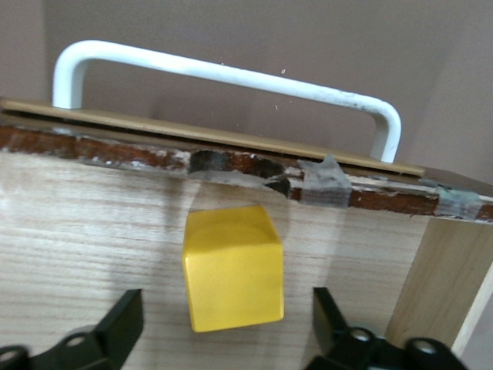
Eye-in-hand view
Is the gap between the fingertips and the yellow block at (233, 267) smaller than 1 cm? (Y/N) N.
